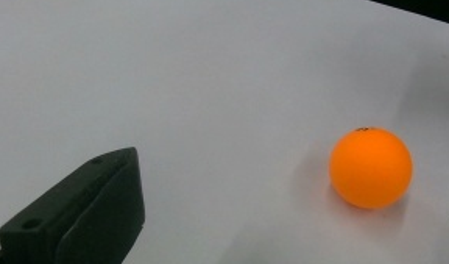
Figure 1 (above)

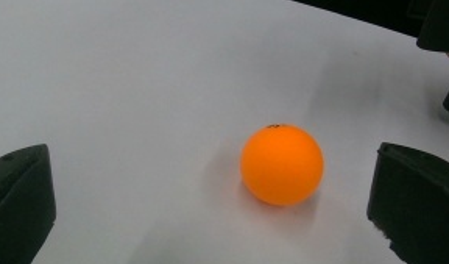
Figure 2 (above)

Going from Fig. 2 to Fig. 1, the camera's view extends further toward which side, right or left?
Left.

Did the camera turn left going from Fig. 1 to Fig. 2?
No.

